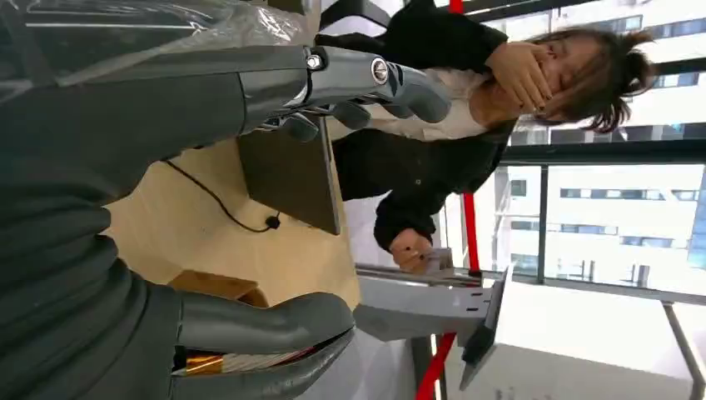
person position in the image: (x=434, y=150)
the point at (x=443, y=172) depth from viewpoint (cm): 85
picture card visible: NO.
